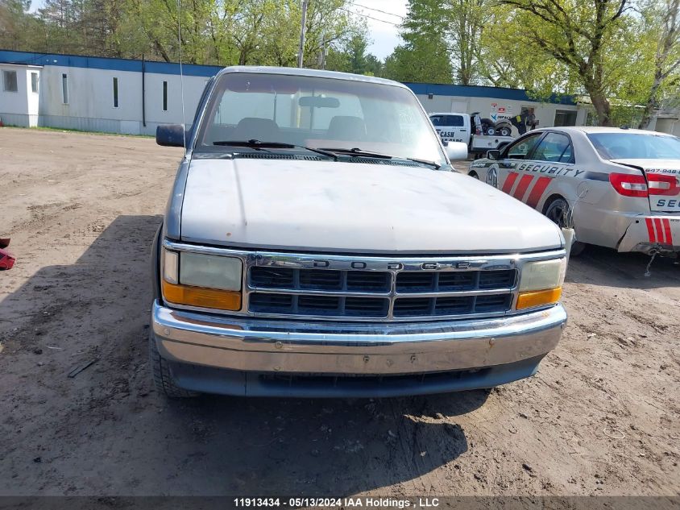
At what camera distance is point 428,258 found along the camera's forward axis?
225 cm

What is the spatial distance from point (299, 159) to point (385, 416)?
1635 millimetres

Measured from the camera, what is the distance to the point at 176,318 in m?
2.18

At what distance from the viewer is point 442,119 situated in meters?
22.8

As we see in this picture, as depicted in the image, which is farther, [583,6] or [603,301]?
[583,6]

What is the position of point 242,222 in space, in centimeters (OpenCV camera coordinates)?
(-41, -14, 219)

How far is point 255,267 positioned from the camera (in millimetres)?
2149

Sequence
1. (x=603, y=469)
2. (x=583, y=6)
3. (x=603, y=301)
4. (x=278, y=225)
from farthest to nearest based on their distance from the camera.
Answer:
(x=583, y=6) → (x=603, y=301) → (x=603, y=469) → (x=278, y=225)

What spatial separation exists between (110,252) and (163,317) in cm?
380

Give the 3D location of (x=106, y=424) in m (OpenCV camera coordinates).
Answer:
(-1.21, 0.88, 2.69)

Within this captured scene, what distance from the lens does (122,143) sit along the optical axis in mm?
20616

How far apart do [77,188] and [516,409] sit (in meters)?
8.41

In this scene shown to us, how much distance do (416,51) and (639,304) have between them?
1734 inches

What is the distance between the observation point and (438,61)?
44619 millimetres

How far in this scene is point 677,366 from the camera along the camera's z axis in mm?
3699

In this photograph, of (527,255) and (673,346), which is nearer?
(527,255)

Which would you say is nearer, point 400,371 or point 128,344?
point 400,371

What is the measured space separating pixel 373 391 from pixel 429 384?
279 mm

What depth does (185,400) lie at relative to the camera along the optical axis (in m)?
2.90

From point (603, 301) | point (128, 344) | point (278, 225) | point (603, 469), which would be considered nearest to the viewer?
point (278, 225)

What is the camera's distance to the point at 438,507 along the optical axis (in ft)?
7.43

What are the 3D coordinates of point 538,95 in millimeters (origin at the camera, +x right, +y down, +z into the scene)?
(9293, -7465, 24290)

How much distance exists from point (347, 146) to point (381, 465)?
6.81ft
